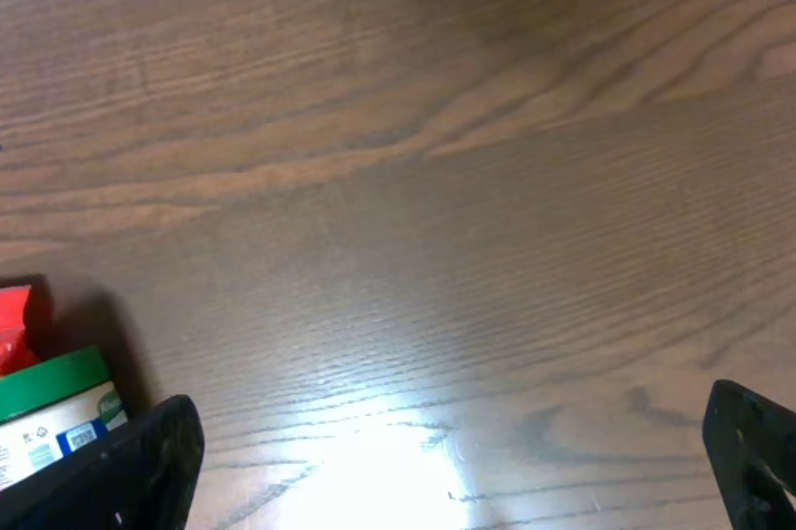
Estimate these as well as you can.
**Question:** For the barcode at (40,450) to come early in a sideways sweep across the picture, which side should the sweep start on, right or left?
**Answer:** Left

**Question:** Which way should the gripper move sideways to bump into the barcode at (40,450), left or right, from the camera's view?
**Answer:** Left

